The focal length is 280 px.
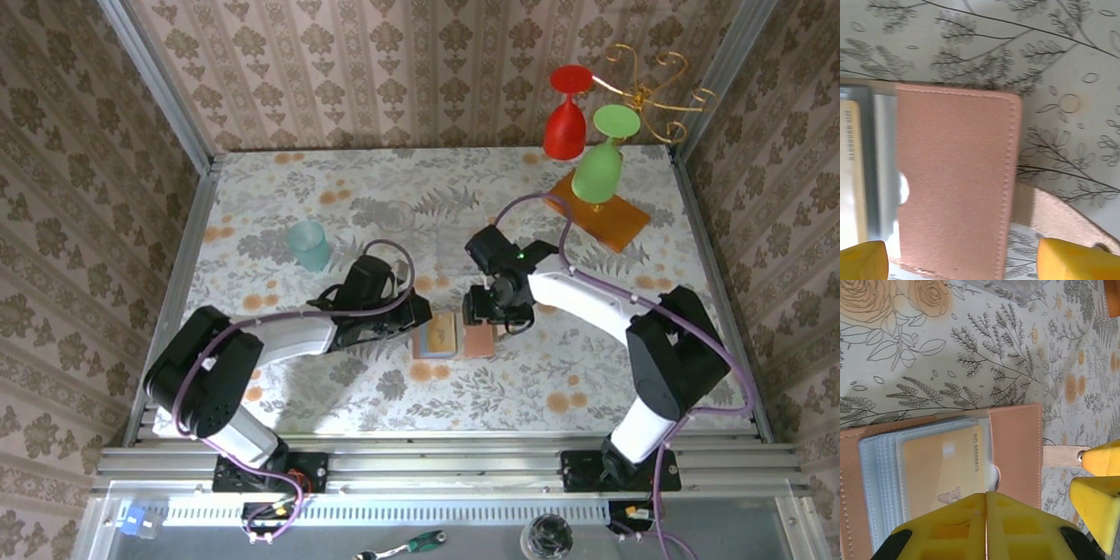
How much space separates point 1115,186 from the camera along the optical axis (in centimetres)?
14.0

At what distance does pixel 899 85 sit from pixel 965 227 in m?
0.075

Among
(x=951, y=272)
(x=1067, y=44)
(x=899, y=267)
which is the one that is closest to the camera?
(x=1067, y=44)

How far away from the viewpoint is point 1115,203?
0.142 meters

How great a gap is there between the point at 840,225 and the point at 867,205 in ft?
0.066

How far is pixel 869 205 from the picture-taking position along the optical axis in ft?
0.477

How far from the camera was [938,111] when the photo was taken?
4.93 inches

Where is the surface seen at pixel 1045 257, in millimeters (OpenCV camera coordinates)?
(20, 36, 86)

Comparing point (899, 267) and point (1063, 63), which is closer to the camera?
point (1063, 63)

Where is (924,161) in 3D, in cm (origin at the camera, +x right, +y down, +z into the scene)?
(-2.7, 1.1, 13.3)

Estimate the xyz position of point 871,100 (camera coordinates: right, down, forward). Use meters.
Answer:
(-0.053, -0.020, 0.134)

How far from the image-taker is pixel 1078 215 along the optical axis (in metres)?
0.133

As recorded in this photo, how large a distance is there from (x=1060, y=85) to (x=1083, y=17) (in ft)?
0.095

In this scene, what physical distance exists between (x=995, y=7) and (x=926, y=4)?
0.031 metres

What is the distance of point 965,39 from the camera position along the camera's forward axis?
0.129 metres

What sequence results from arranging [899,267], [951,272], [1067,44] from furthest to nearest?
[899,267] > [951,272] > [1067,44]

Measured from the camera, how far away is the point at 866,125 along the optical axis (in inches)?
5.26

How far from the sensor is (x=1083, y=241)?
135mm

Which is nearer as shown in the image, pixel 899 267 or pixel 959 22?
pixel 959 22

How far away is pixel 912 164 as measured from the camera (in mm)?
135

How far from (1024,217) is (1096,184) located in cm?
3.8

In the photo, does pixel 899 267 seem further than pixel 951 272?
Yes

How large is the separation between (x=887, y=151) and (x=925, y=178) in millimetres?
24
